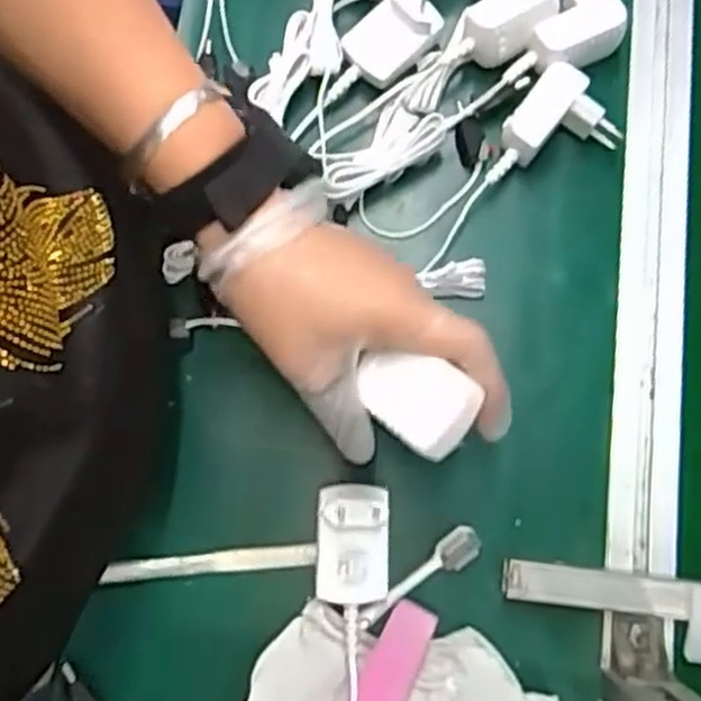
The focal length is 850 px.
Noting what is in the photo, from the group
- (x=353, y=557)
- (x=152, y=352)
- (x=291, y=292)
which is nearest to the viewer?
(x=291, y=292)

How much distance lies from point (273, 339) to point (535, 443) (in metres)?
0.213

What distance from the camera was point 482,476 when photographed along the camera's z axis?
0.515m

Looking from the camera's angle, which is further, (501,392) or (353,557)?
(353,557)

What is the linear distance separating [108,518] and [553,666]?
0.262 metres

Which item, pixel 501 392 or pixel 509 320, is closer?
pixel 501 392

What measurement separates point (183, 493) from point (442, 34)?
328 mm

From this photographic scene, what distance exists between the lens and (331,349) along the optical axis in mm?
367

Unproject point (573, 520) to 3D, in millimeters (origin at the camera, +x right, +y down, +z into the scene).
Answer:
(129, 97, 500)

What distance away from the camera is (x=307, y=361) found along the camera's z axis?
1.207ft

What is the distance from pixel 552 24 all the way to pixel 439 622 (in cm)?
36.0

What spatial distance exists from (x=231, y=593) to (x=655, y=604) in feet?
0.764

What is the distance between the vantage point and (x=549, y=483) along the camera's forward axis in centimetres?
50.6

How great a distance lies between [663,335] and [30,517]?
37.9cm

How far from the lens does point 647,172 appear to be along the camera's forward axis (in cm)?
53.5

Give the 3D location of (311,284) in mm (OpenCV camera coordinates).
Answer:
(-16, -28, 359)

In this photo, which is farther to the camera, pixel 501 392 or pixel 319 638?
pixel 319 638

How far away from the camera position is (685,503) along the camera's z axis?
1.693 ft

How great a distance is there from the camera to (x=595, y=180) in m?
0.518

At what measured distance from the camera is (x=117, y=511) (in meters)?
0.498

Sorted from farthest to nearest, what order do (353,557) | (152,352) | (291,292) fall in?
1. (152,352)
2. (353,557)
3. (291,292)

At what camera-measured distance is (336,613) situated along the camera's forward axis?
1.575 ft

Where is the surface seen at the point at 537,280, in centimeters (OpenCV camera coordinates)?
(11.6, -4.4, 52.3)
